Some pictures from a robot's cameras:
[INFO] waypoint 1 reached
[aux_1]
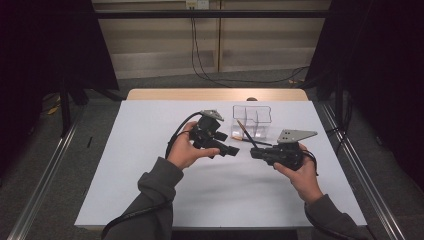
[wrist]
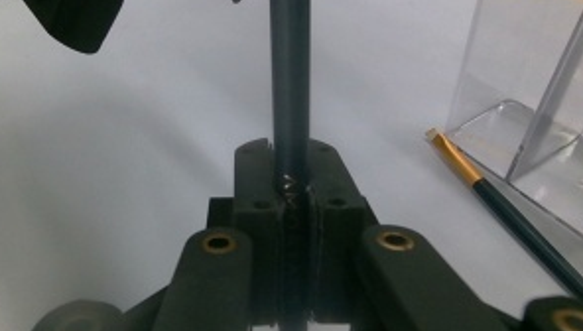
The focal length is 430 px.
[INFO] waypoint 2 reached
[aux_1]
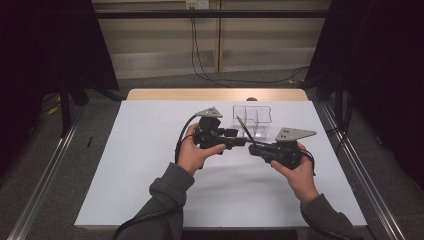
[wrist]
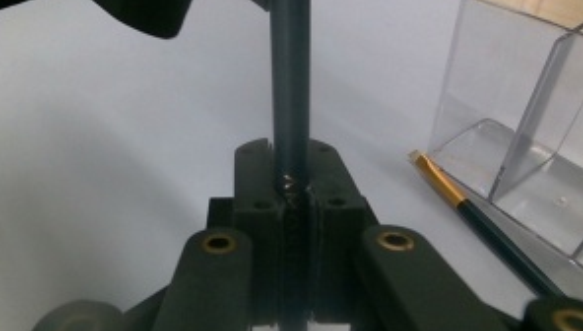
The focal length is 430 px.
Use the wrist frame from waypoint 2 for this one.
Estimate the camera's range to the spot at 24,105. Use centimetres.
31.4 centimeters

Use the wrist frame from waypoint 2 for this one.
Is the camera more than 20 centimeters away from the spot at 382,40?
yes

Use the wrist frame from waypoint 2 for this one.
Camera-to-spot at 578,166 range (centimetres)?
18.0 centimeters

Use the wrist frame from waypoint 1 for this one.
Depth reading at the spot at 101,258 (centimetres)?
21.0 centimeters

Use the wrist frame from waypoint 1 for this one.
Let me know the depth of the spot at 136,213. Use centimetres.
22.7 centimeters

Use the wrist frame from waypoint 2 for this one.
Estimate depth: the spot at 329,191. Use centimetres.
8.3 centimeters

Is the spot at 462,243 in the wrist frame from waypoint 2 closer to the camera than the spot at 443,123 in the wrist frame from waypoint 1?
yes

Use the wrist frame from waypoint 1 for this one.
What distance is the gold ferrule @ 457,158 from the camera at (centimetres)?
23.1 centimeters

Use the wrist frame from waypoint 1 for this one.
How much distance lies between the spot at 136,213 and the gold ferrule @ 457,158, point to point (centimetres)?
17.3 centimeters

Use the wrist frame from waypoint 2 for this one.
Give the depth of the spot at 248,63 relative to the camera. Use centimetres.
33.5 centimeters

